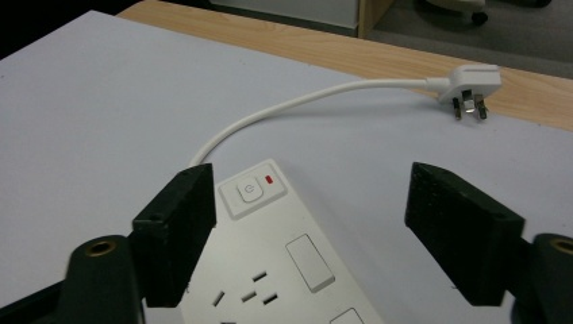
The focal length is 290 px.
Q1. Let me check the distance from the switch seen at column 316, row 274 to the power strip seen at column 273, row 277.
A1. 2.2 centimetres

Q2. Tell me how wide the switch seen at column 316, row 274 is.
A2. 1.3 centimetres

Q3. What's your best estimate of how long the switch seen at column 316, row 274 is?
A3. 2.8 centimetres

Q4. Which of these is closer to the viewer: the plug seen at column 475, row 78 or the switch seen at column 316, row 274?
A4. the switch

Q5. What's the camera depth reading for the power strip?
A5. 15.2 centimetres

